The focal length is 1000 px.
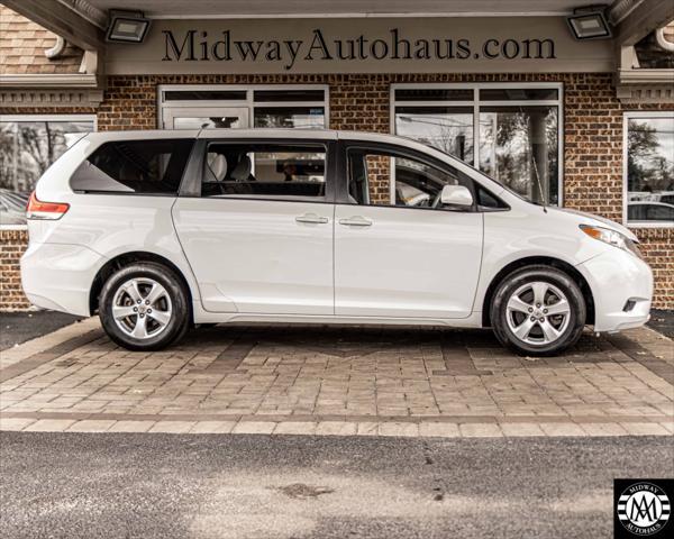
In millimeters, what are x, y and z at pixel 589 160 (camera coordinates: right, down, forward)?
(3196, -1388, 12648)

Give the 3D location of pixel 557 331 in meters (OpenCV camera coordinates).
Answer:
(1.88, 0.53, 8.52)

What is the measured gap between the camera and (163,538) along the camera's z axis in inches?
164

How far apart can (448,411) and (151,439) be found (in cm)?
196

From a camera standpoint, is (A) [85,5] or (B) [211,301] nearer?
(B) [211,301]

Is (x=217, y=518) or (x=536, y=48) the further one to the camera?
(x=536, y=48)

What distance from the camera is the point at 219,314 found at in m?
8.81

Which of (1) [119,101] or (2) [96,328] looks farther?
(1) [119,101]

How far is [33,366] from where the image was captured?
8.38 meters

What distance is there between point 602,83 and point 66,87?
22.1 ft

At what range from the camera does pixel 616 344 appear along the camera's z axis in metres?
9.36

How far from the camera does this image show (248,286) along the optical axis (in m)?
8.77

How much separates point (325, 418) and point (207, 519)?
2.06 m

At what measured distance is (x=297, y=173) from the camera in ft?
29.3

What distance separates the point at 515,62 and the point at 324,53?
7.82ft

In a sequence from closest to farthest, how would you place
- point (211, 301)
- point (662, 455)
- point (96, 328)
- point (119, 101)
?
point (662, 455)
point (211, 301)
point (96, 328)
point (119, 101)

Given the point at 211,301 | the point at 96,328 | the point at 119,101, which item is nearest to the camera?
the point at 211,301

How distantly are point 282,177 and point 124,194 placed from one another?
4.68 ft

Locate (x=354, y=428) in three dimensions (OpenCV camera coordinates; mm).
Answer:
(106, 970, 6090)

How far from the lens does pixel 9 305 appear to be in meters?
12.9

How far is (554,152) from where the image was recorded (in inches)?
501

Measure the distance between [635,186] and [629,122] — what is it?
32.1 inches

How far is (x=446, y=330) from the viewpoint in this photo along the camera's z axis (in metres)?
10.2
